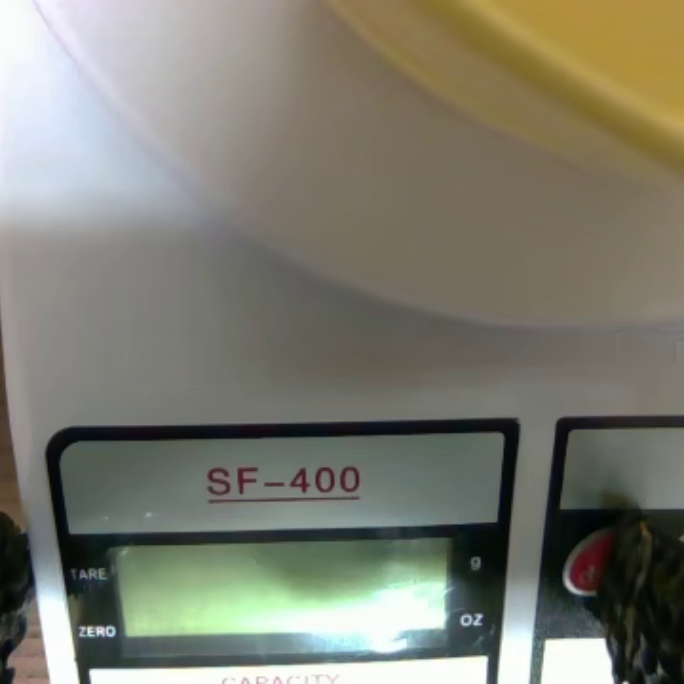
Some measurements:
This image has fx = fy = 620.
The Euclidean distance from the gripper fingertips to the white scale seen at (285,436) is 0.9 in.
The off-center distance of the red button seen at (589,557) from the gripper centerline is 1.6 in to the right.
